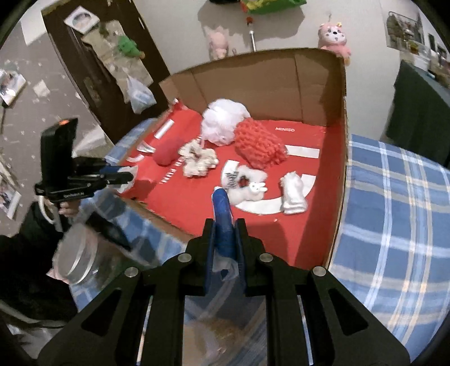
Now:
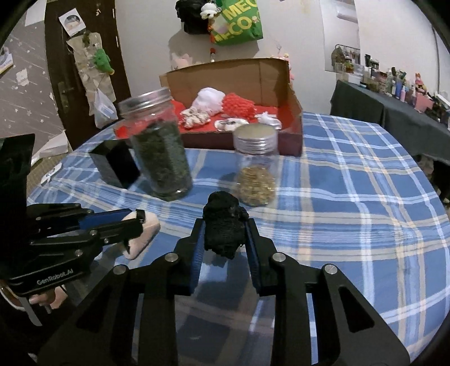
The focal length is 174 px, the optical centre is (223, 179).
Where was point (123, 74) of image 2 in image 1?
[156, 53]
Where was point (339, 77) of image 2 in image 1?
[403, 56]
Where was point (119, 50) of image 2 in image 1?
[146, 30]
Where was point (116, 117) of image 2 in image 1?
[154, 102]
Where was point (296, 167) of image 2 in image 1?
hidden
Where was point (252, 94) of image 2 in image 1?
[287, 105]
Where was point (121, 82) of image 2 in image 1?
[155, 61]
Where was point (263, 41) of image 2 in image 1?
[308, 6]
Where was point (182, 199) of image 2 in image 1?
hidden
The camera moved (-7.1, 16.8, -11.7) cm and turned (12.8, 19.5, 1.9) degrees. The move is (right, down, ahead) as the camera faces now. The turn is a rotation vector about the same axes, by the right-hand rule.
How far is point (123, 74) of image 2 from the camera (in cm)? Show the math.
Match in image 1: (156, 53)
Lens distortion: too large to triangulate
Depth by eye ≈ 126.8 cm
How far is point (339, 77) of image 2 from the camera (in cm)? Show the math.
Match in image 1: (403, 56)
Lens distortion: too large to triangulate
Depth by eye ≈ 87.5 cm
